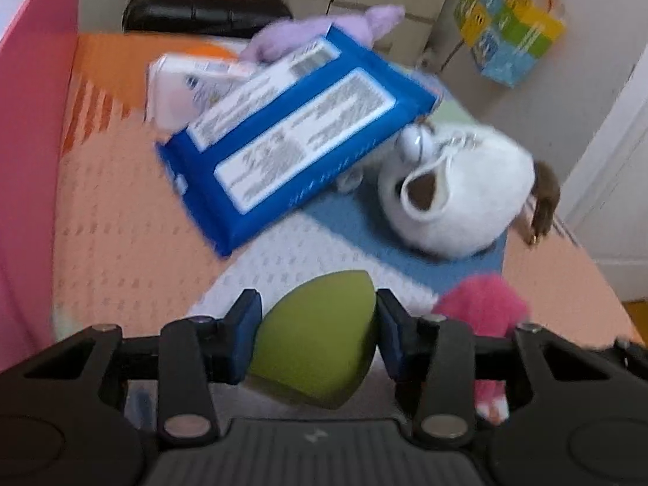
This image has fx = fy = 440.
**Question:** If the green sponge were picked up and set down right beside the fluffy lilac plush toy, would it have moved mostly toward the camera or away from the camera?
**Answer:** away from the camera

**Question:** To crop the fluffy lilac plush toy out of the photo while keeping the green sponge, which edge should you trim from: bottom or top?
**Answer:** top

